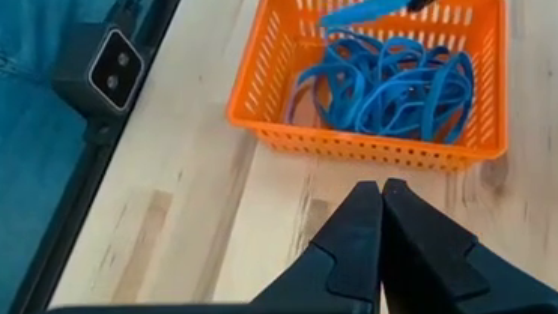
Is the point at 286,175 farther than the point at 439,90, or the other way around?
the point at 286,175

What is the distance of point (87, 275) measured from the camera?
31.2 cm

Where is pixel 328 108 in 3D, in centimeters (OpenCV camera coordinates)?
(3.3, -3.2, 32.0)

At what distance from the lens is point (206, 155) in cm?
33.1

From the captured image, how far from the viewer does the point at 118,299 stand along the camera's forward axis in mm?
303

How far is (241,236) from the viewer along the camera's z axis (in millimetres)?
306

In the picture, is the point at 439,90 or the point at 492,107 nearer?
the point at 492,107

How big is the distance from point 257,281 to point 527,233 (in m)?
0.161

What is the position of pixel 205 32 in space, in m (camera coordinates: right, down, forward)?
(-0.055, -0.095, 0.373)

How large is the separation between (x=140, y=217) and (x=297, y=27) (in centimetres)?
16.4

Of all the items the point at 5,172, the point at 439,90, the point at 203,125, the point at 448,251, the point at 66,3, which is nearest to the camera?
the point at 448,251

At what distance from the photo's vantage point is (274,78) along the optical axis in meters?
0.324

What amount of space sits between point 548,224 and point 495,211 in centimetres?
3.1

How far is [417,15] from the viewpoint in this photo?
306 millimetres

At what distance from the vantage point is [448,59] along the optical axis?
0.291 m

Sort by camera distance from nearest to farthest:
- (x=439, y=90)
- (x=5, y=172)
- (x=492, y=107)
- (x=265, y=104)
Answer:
(x=492, y=107) → (x=439, y=90) → (x=265, y=104) → (x=5, y=172)

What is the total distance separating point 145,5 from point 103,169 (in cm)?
12.6

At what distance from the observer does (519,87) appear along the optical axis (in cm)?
31.5

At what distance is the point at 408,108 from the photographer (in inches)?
11.40

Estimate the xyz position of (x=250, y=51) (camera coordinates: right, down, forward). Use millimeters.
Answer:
(-16, -63, 290)

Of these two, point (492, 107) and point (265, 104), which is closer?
point (492, 107)

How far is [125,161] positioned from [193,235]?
72 millimetres

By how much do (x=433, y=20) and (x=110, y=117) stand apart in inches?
8.85
